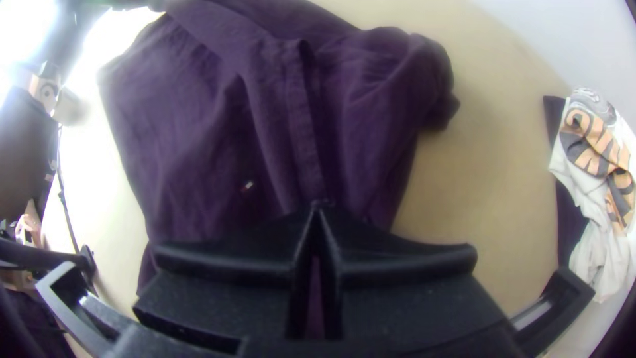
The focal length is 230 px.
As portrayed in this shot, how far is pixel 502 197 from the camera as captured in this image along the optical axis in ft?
0.554

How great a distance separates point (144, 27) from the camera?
0.316m

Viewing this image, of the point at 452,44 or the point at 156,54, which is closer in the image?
the point at 452,44

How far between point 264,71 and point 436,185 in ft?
0.569

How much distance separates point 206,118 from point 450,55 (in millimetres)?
283

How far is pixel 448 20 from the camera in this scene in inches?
9.97

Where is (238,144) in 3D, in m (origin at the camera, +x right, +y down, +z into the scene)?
(-0.067, -0.007, 0.184)

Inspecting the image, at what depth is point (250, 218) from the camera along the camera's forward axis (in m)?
0.165

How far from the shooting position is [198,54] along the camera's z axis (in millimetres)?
244

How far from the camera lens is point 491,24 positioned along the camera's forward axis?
0.831 ft

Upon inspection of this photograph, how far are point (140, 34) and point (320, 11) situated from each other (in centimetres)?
38.0

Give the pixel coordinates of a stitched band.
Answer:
(301, 119)

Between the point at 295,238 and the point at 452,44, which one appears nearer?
the point at 295,238

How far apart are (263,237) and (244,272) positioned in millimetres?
23

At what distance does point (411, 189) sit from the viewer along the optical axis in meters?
0.181

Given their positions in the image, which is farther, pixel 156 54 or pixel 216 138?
pixel 156 54

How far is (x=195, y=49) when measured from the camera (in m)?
0.250

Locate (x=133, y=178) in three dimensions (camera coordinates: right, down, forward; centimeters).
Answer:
(-20.7, 2.9, 19.1)
